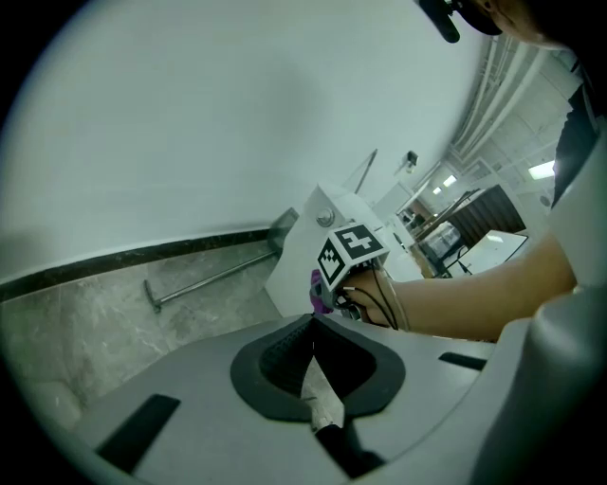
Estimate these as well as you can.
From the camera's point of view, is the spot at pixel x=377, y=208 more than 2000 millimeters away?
No.
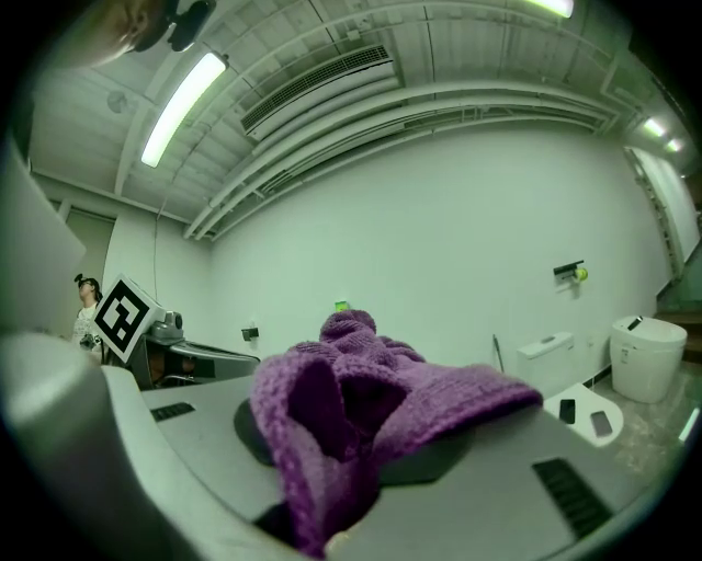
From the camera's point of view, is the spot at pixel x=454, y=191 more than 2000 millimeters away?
No.
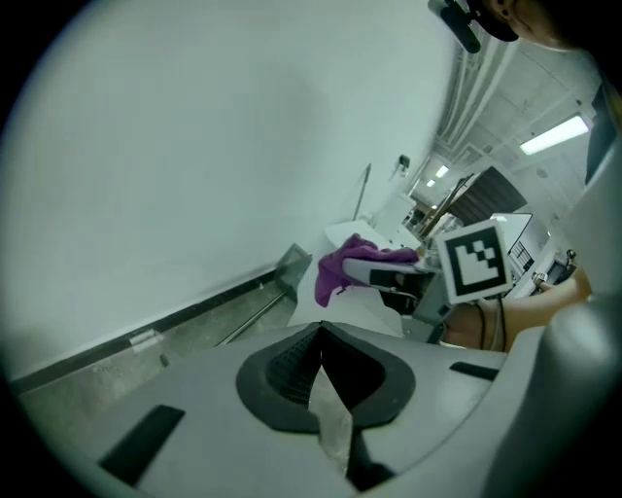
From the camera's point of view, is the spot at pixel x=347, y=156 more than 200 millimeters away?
Yes.
